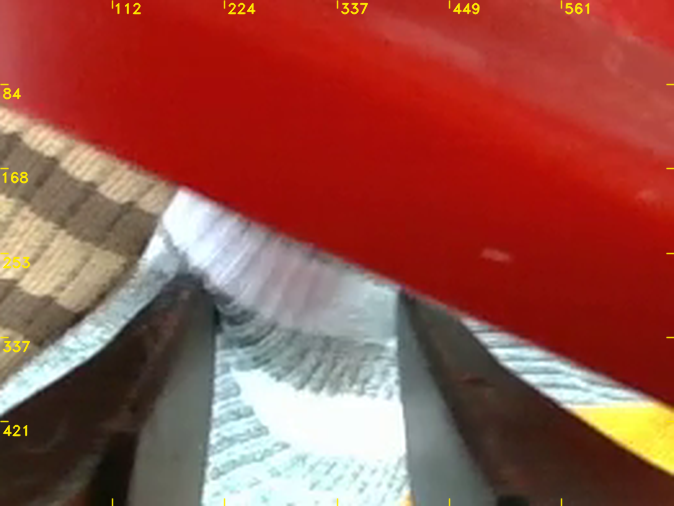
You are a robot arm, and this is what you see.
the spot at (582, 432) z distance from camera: 0.091 m
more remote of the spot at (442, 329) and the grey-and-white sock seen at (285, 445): the grey-and-white sock seen at (285, 445)
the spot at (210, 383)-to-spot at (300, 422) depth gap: 0.041 m
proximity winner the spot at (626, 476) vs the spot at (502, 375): the spot at (626, 476)
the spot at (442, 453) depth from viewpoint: 0.088 m
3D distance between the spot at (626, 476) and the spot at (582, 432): 0.012 m
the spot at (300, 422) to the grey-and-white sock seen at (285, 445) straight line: 0.006 m
